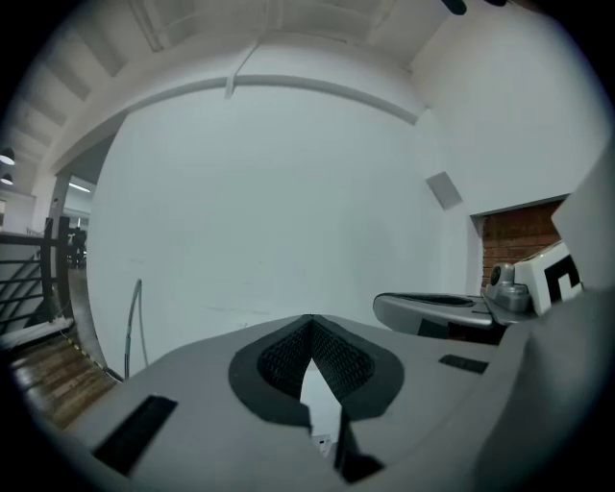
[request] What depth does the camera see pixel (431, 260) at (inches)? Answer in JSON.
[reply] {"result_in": 25.9}
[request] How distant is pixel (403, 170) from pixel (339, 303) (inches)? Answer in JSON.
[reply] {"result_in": 29.7}
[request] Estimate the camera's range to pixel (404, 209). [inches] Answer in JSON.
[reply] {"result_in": 25.2}
